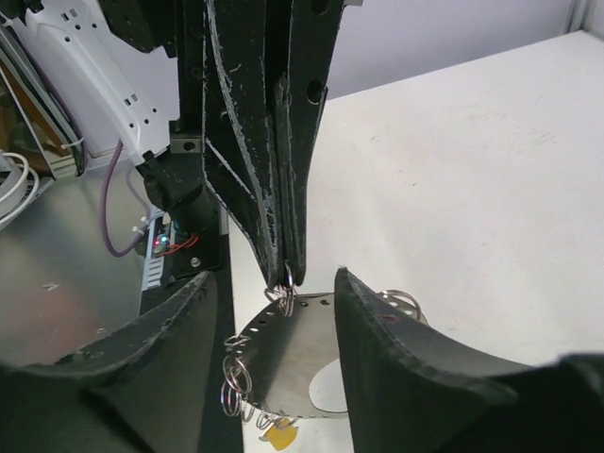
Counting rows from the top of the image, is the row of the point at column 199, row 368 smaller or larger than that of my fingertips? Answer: larger
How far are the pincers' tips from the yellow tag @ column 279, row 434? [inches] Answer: 11 inches
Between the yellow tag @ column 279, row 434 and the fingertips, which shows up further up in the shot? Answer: the fingertips
